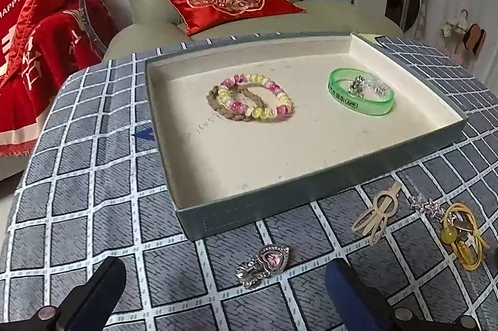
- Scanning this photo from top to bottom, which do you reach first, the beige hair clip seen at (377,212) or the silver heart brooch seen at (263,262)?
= the beige hair clip
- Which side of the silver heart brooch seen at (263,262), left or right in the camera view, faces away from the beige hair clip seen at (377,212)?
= left
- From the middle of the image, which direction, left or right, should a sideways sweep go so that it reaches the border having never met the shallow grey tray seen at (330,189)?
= left
